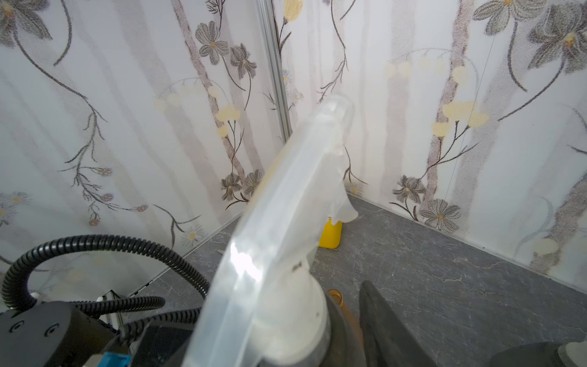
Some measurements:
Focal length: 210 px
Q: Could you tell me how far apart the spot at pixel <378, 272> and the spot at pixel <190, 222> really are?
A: 606mm.
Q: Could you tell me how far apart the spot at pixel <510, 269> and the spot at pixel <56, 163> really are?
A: 1049mm.
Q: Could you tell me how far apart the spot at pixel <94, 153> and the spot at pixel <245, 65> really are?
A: 471mm.
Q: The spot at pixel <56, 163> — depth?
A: 454mm.
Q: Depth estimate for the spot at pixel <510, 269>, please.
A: 482mm.
